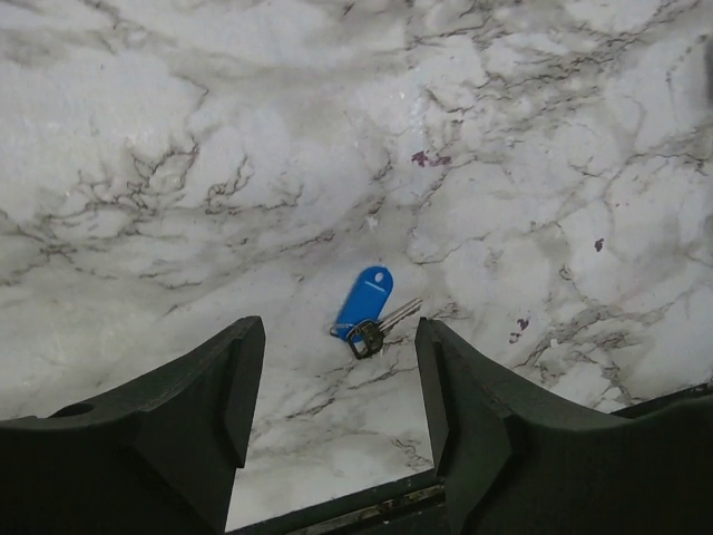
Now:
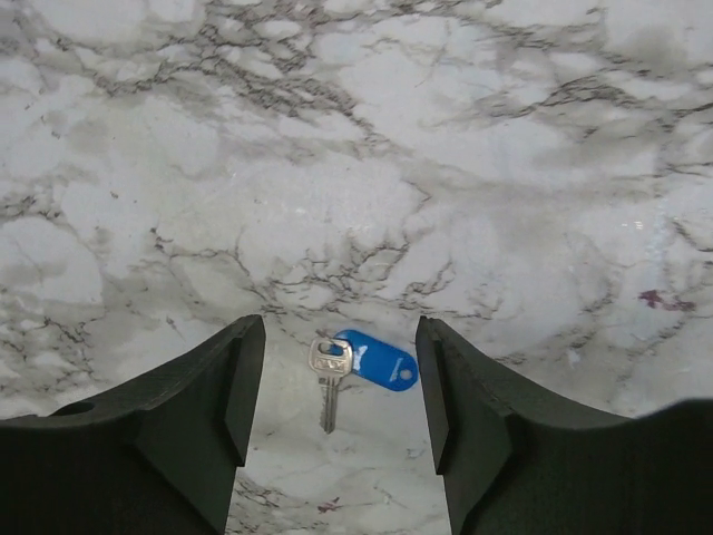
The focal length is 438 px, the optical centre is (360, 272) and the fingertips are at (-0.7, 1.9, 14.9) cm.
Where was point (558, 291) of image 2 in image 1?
[349, 166]
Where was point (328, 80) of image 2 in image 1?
out of view
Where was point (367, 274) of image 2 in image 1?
[160, 186]
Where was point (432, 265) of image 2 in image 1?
[229, 163]
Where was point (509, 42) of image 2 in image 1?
out of view
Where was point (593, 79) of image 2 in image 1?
out of view
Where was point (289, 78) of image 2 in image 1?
out of view
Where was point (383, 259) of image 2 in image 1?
[175, 166]
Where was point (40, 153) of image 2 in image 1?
out of view
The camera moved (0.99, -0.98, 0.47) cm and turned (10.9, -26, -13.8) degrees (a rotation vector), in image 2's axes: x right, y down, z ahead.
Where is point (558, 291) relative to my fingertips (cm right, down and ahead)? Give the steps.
Match in image 1: (349, 166)
Lens distortion: small
Corrected for the turn = (349, 166) rotated by (-10.9, 26, 13.8) degrees = (575, 271)
Shift in y = 271 - 291 = -20 px
Pixels from centre = 271 - 272 = -1 px
Depth = (focal length * move down - pixels from centre * move ahead) / shift = (438 * (-0.98) - (-1) * 0.47) / (-20) = (-429.24 - (-0.47)) / (-20) = -428.77 / (-20) = 21.4 cm
Right of the camera = (x - centre x) * depth / focal length = (558 - 360) * 21.4 / 438 = 9.7 cm
Down from the camera = (y - centre y) * depth / focal length = (291 - 272) * 21.4 / 438 = 0.9 cm
Offset = (right, down, depth) - fingertips = (9.7, 0.9, 21.4) - (-0.7, 1.9, 14.9) = (10.4, -1.0, 6.5) cm
Between the fingers? no
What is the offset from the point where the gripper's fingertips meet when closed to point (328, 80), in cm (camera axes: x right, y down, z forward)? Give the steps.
Match in image 1: out of view, so can't triangulate
Estimated depth ≈ 23.3 cm
Right of the camera = (x - centre x) * depth / focal length = (328 - 360) * 23.3 / 438 = -1.7 cm
Down from the camera = (y - centre y) * depth / focal length = (80 - 272) * 23.3 / 438 = -10.2 cm
Offset = (right, down, depth) - fingertips = (-1.7, -10.2, 23.3) - (-0.7, 1.9, 14.9) = (-1.0, -12.1, 8.4) cm
Between the fingers? no
